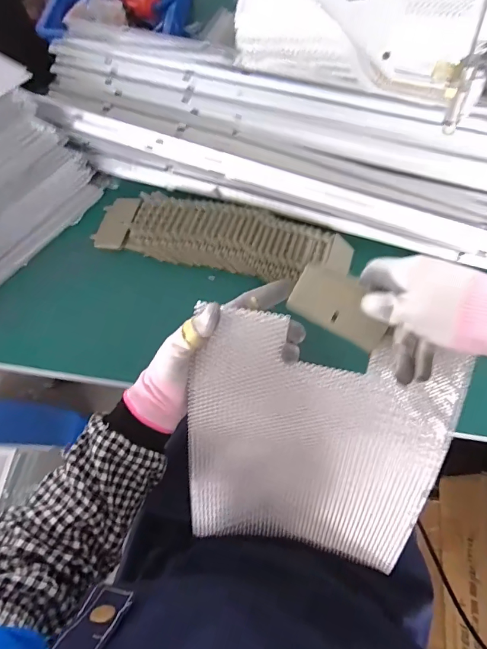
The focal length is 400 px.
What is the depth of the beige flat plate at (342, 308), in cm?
34.8
